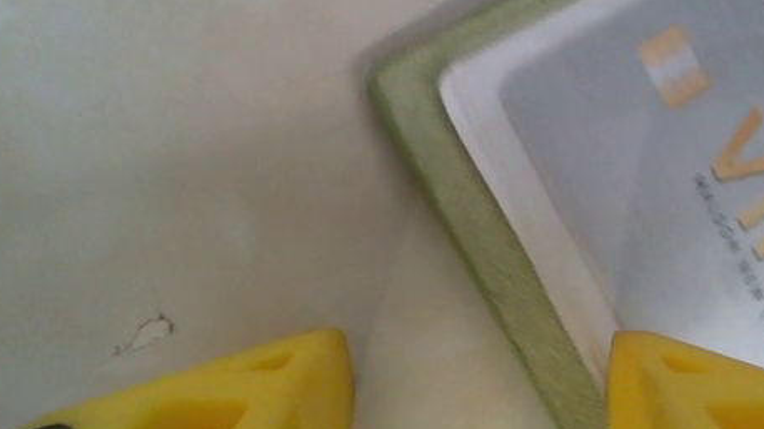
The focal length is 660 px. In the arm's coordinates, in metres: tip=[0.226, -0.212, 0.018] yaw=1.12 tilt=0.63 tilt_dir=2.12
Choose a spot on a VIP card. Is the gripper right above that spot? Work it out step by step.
VIP card: at (748, 217)
Where the gripper would land: (460, 349)
Offset right in the picture ≈ 0.045 m
Offset up in the picture ≈ 0.020 m
Picture right, in the arm's axes = (cos(yaw), sin(yaw)) = (cos(1.12), sin(1.12)) = (0.436, 0.900)
Picture up, in the arm's axes = (-sin(yaw), cos(yaw)) = (-0.900, 0.436)
Move = offset right * picture right + offset up * picture up = 0.045 * (0.436, 0.900) + 0.020 * (-0.900, 0.436) = (0.002, 0.049) m
Goal = tip + move = (0.226, -0.212) + (0.002, 0.049) = (0.228, -0.163) m
Distance to move = sqrt(0.002^2 + 0.049^2) = 0.049 m
Lined up (within 0.02 m)? 0.049 >= 0.02, so no
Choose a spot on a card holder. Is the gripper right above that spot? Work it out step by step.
Card holder: at (451, 166)
Where the gripper would land: (460, 349)
Offset right in the picture ≈ -0.004 m
Offset up in the picture ≈ 0.028 m
Picture right, in the arm's axes = (cos(yaw), sin(yaw)) = (cos(1.12), sin(1.12)) = (0.436, 0.900)
Picture up, in the arm's axes = (-sin(yaw), cos(yaw)) = (-0.900, 0.436)
Move = offset right * picture right + offset up * picture up = -0.004 * (0.436, 0.900) + 0.028 * (-0.900, 0.436) = (-0.027, 0.009) m
Goal = tip + move = (0.226, -0.212) + (-0.027, 0.009) = (0.199, -0.203) m
Distance to move = sqrt((-0.027)^2 + 0.009^2) = 0.028 m
Lined up (within 0.02 m)? 0.028 >= 0.02, so no
